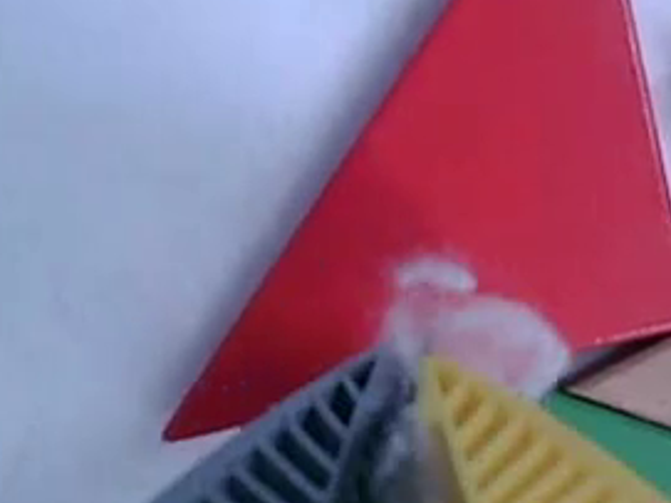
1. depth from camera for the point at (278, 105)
Looks like 14.7 centimeters.
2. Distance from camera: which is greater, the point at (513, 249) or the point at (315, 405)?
The more distant is the point at (513, 249).
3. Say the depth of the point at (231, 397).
Depth: 14.0 centimeters.
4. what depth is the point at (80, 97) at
Close to 14.8 centimeters.
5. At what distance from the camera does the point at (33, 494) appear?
The point at (33, 494) sits about 15.1 centimeters away.
